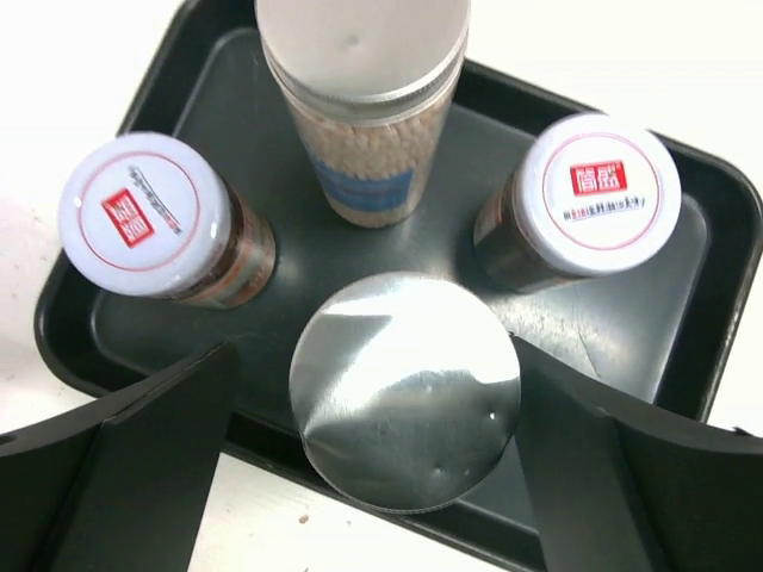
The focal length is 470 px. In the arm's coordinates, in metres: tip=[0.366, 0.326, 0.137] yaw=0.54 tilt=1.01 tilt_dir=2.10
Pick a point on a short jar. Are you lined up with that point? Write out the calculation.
Short jar: at (155, 227)
Going straight down, the gripper lands at: (367, 350)
Offset right in the picture ≈ -0.077 m
Offset up in the picture ≈ 0.046 m
Picture right, in the arm's axes = (cos(yaw), sin(yaw)) = (cos(0.54), sin(0.54)) = (0.858, 0.514)
Picture up, in the arm's axes = (-sin(yaw), cos(yaw)) = (-0.514, 0.858)
Move = offset right × picture right + offset up × picture up = -0.077 × (0.858, 0.514) + 0.046 × (-0.514, 0.858) = (-0.090, 0.000) m
Target = tip + move = (0.366, 0.326) + (-0.090, 0.000) = (0.276, 0.326) m
Length of the move = √((-0.090)² + 0.000²) = 0.090 m
Lined up (within 0.02 m)? 0.090 ≥ 0.02, so no
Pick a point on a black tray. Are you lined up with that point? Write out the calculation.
Black tray: at (650, 330)
Going straight down, the gripper lands at: (367, 350)
Offset right in the picture ≈ 0.157 m
Offset up in the picture ≈ 0.009 m
Picture right, in the arm's axes = (cos(yaw), sin(yaw)) = (cos(0.54), sin(0.54)) = (0.858, 0.514)
Picture up, in the arm's axes = (-sin(yaw), cos(yaw)) = (-0.514, 0.858)
Move = offset right × picture right + offset up × picture up = 0.157 × (0.858, 0.514) + 0.009 × (-0.514, 0.858) = (0.130, 0.088) m
Target = tip + move = (0.366, 0.326) + (0.130, 0.088) = (0.496, 0.414) m
Length of the move = √(0.130² + 0.088²) = 0.157 m
Lined up (within 0.02 m)? 0.157 ≥ 0.02, so no
